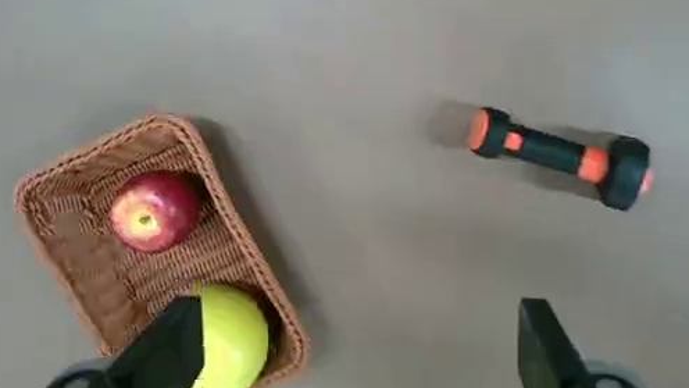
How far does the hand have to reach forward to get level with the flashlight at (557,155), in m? 0.363 metres
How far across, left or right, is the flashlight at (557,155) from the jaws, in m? right: 0.160 metres
